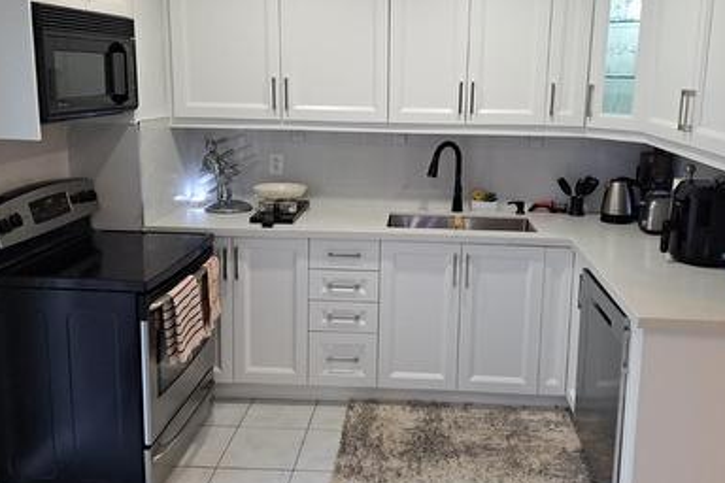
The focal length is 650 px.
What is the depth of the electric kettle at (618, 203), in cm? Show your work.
Edges: (619, 176), (619, 223)
True span ≈ 23.9 cm
Span in pixels = 223 - 176 = 47 px
Distance from the camera = focal length * true span / span in pixels = 650 * 23.9 / 47 = 330.5 cm
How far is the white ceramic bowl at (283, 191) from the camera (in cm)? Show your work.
Edges: (252, 191), (308, 189)
True span ≈ 28.7 cm
Span in pixels = sqrt((308 - 252)^2 + (191 - 189)^2) = 56 px
Distance from the camera = focal length * true span / span in pixels = 650 * 28.7 / 56 = 333.1 cm
